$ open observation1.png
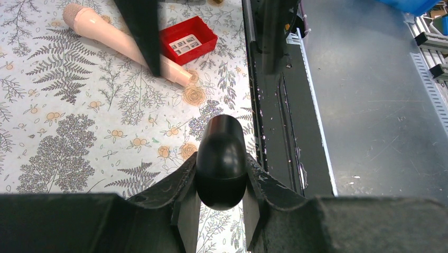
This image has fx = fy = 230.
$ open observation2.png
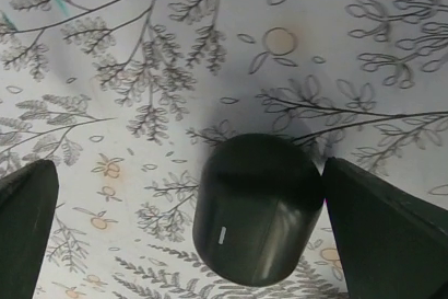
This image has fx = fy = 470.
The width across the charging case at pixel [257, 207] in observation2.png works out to 3.8 centimetres.
